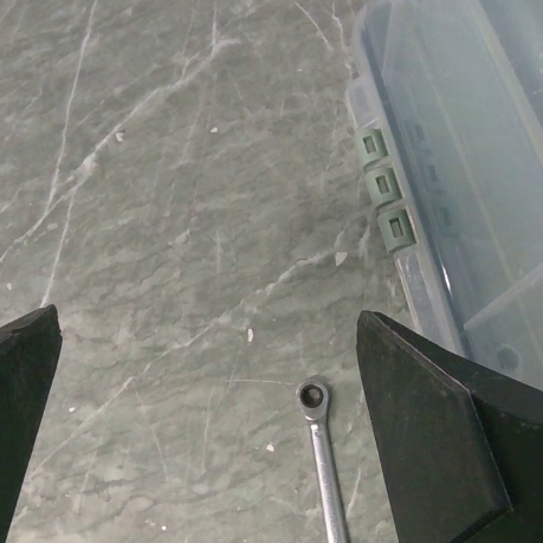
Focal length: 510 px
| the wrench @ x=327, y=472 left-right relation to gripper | Right. |
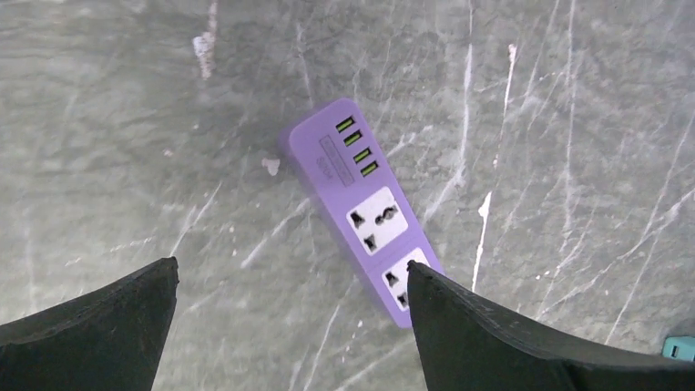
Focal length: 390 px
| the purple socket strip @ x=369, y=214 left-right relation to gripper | Right. |
